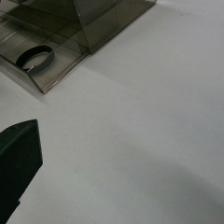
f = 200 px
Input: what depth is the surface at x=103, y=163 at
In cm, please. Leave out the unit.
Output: 15.2
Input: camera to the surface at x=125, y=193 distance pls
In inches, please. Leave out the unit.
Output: 5.3
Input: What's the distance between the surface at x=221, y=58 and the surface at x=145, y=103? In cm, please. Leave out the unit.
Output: 9.0
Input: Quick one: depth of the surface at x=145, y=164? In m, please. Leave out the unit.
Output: 0.145
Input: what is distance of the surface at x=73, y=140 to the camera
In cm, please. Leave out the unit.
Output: 17.0
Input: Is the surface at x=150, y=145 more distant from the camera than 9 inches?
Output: No.
